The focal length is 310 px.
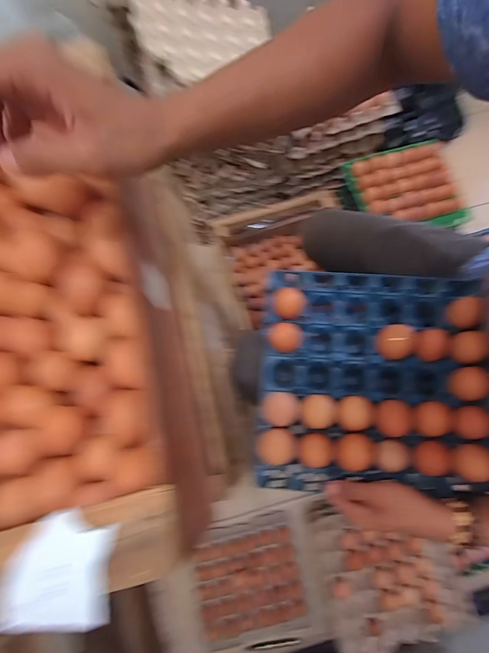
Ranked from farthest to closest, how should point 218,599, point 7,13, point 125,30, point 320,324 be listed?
point 125,30
point 7,13
point 218,599
point 320,324

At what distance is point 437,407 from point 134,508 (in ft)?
1.084

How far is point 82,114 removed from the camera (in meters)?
0.242

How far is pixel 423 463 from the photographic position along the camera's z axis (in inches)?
12.51

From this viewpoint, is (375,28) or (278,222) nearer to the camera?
(375,28)

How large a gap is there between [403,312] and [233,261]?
2.486 feet

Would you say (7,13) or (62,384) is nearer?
(62,384)

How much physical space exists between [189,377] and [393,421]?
253mm

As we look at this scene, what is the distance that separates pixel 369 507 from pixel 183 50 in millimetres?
961

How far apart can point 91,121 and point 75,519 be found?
0.279 meters

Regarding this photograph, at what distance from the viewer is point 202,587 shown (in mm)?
779

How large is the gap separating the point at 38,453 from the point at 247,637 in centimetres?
91.0

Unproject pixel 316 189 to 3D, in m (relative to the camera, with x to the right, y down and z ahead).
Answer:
(0.266, -0.460, 1.135)

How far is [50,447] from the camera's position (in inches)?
11.76

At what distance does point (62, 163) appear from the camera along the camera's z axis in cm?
24.8

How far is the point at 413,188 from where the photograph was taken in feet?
2.902

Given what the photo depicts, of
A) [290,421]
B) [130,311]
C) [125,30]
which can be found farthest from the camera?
[125,30]

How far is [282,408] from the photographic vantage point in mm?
366

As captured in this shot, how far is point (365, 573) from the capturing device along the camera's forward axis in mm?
622

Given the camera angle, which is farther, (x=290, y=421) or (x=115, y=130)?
(x=290, y=421)

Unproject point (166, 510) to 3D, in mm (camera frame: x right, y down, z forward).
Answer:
(-56, 140, 224)

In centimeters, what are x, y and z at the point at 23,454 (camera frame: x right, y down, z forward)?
(-20.0, 12.2, 30.0)

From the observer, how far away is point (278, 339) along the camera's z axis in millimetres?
391
